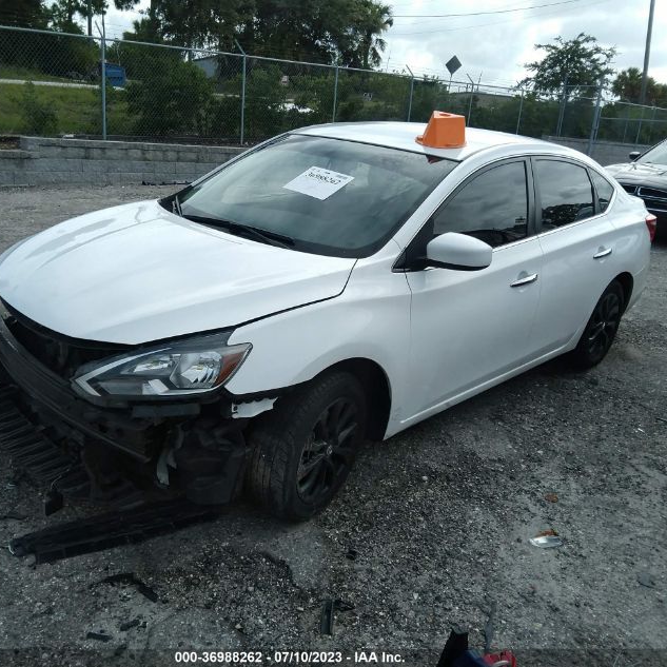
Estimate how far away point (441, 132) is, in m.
3.943
